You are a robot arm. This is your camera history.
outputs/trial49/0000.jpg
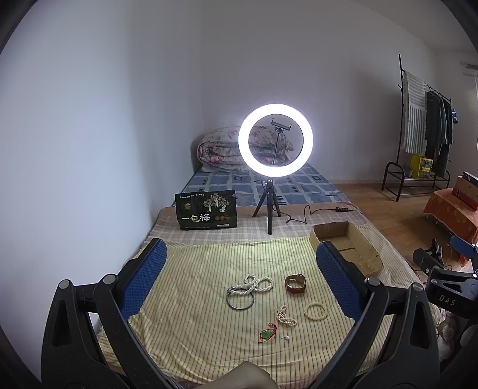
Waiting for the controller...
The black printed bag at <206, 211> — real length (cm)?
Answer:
24 cm
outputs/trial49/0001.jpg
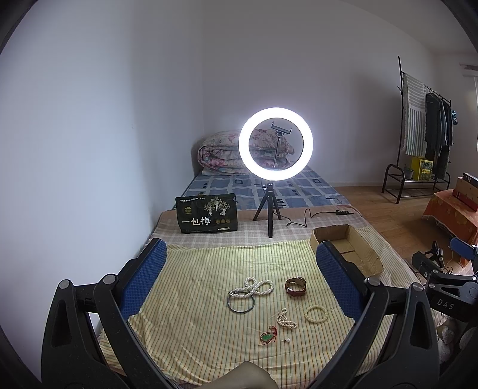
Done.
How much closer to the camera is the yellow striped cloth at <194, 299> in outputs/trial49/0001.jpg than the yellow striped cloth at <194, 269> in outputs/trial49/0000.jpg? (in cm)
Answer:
9 cm
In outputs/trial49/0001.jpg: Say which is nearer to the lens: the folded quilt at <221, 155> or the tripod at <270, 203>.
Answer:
the tripod
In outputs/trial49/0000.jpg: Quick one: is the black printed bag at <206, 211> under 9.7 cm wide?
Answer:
no
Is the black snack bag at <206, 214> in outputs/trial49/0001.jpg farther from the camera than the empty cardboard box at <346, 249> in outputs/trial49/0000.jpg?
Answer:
yes
